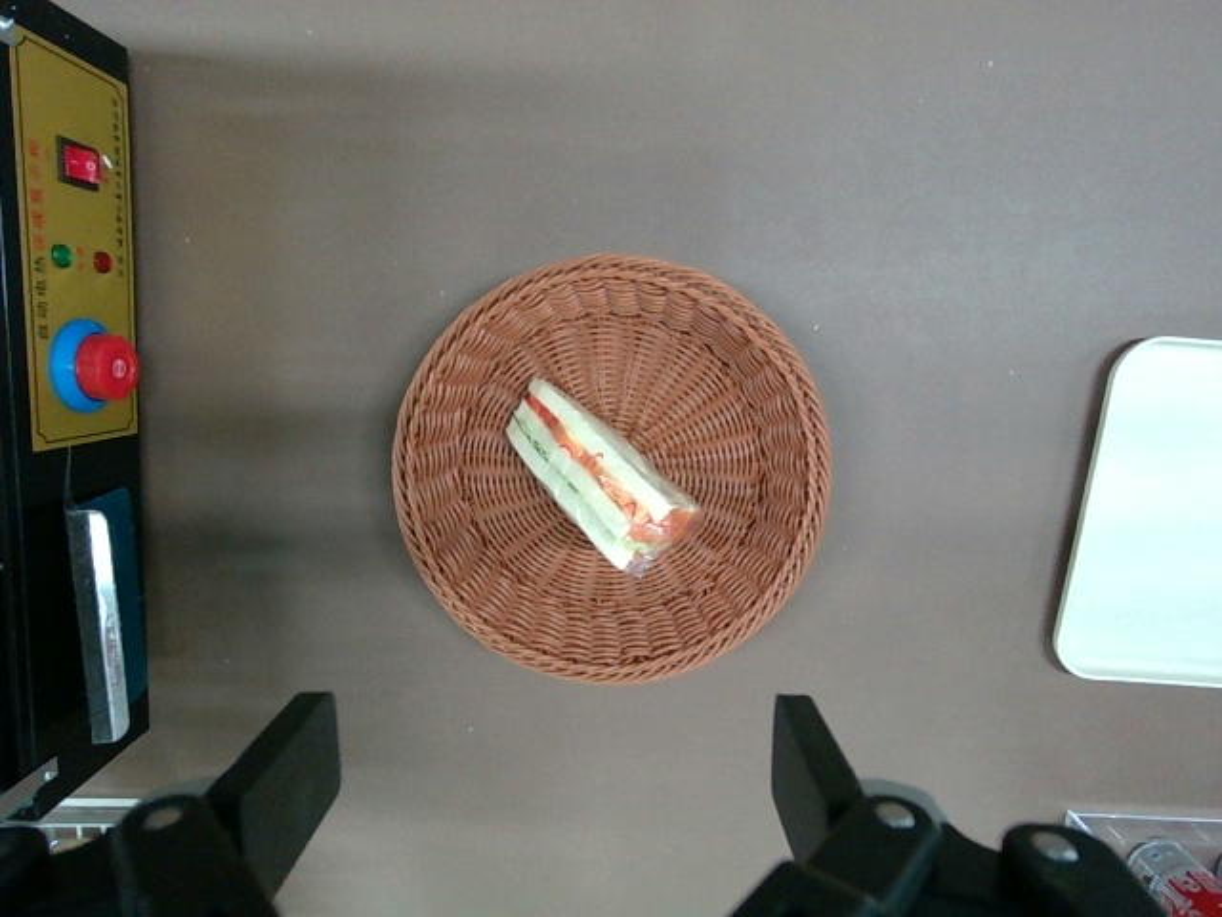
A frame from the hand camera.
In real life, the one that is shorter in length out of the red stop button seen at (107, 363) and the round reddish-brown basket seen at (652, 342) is the red stop button.
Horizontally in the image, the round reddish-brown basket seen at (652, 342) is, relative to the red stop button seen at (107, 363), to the right.
